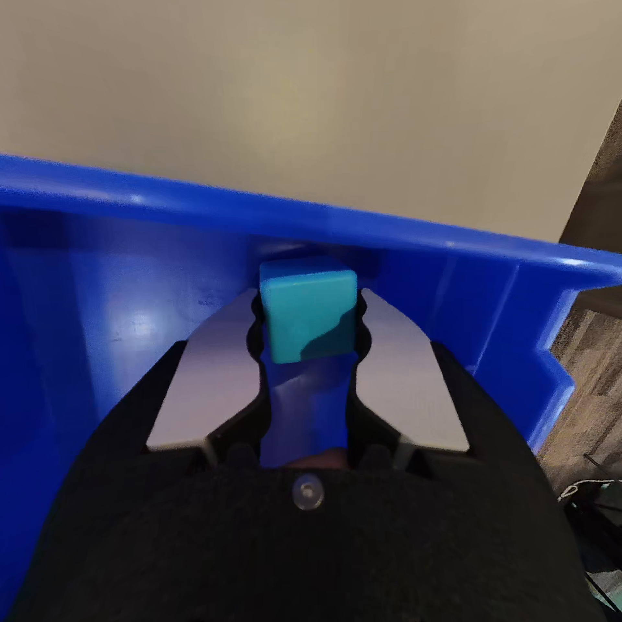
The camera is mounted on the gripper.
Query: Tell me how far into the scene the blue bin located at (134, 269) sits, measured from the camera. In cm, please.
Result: Its depth is about 13.3 cm.
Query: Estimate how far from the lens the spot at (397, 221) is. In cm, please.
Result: 4.8 cm from the camera.
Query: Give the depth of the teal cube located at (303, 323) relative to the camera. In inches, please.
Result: The teal cube located at (303, 323) sits about 4.6 in away.
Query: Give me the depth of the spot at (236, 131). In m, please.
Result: I'd estimate 0.122 m.
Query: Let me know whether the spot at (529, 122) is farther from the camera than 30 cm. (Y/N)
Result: N
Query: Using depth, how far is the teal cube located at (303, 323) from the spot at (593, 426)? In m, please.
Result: It's about 2.448 m.
